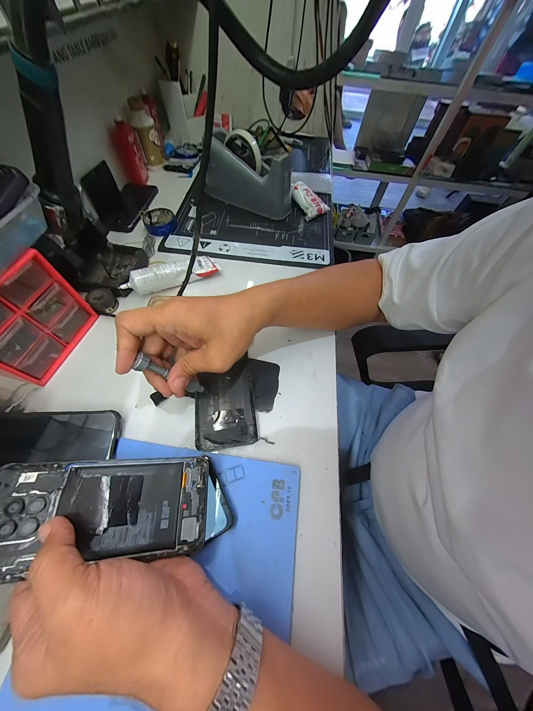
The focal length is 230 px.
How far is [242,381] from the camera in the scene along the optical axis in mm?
301

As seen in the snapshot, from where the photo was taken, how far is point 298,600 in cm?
21.3

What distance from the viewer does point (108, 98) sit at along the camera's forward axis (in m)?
0.466

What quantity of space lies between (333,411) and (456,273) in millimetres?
203

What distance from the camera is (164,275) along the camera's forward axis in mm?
367

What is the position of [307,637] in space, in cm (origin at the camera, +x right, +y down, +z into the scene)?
(3.6, 24.9, 20.0)

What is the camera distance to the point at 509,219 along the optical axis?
0.205 meters

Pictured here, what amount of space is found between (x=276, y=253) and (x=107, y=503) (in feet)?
1.437

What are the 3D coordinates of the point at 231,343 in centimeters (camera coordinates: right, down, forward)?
(-3.3, -1.2, 21.7)

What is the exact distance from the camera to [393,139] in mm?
1099

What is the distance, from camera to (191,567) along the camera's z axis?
174 millimetres

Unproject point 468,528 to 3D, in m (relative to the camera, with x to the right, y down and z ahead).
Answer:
(0.172, 0.147, 0.192)

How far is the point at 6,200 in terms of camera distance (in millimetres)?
239

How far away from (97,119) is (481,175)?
4.726 feet

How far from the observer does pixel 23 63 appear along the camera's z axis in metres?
0.188

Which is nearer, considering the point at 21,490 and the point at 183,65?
the point at 21,490

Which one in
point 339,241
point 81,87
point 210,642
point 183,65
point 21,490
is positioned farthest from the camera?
point 339,241

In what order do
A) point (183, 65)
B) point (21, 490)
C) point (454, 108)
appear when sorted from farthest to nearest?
1. point (454, 108)
2. point (183, 65)
3. point (21, 490)

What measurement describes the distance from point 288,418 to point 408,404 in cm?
27.1

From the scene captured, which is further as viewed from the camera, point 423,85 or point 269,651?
point 423,85

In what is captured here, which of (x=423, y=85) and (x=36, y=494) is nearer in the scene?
(x=36, y=494)

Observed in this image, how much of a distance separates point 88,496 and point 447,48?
1.741 m

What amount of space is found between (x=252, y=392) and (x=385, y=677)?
0.443 meters
